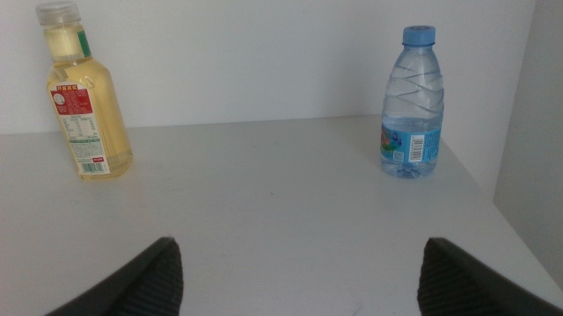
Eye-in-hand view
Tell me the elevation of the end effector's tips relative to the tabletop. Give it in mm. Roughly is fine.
~168 millimetres.

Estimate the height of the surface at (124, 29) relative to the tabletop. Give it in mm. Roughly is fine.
~154 millimetres.

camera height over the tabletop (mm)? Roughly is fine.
~252 millimetres.

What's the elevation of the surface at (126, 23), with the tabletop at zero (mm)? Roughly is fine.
~163 millimetres.

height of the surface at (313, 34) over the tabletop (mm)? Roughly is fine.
~136 millimetres.

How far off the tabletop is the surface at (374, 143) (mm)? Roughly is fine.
~0 millimetres.

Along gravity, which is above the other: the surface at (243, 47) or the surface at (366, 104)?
The surface at (243, 47).

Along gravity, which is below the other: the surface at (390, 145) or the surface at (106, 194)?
The surface at (106, 194).

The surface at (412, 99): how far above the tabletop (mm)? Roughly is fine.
~101 millimetres.

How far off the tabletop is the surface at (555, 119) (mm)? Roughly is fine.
~35 millimetres.

